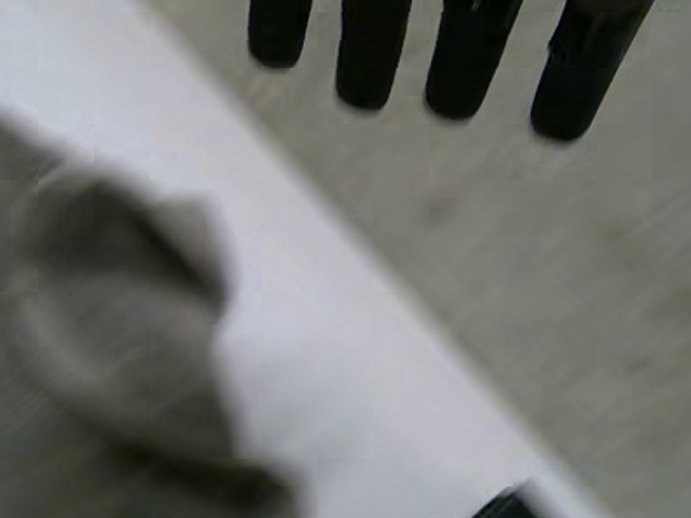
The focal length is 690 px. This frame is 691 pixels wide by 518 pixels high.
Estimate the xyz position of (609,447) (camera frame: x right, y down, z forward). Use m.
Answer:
(0.218, 0.158, 0.591)

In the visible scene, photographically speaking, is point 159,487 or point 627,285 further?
point 627,285

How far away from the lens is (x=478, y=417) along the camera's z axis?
54.2cm

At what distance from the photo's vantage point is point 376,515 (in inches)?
14.30

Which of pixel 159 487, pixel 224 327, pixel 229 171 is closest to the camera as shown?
pixel 159 487

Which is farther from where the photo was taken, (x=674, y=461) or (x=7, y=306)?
(x=674, y=461)

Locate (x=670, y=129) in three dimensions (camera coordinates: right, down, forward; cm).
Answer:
(22.7, -9.0, 52.4)

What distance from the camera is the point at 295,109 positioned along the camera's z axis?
631 mm

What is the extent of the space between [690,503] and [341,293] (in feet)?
1.09

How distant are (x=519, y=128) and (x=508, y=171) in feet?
0.11

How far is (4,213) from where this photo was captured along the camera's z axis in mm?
311

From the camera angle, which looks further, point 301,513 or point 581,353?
point 581,353

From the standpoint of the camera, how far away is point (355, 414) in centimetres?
42.0

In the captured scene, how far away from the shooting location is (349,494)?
0.36 metres

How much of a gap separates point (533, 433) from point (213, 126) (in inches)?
14.67

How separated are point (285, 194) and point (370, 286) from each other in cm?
10.3

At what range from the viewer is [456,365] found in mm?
586

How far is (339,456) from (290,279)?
0.14m

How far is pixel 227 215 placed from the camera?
0.48 metres

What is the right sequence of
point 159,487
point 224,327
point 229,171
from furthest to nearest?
point 229,171 → point 224,327 → point 159,487

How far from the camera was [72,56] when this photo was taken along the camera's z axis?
491 mm

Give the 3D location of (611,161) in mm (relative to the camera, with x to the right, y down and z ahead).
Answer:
(195, -71, 546)

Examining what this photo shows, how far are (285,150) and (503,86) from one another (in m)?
0.19
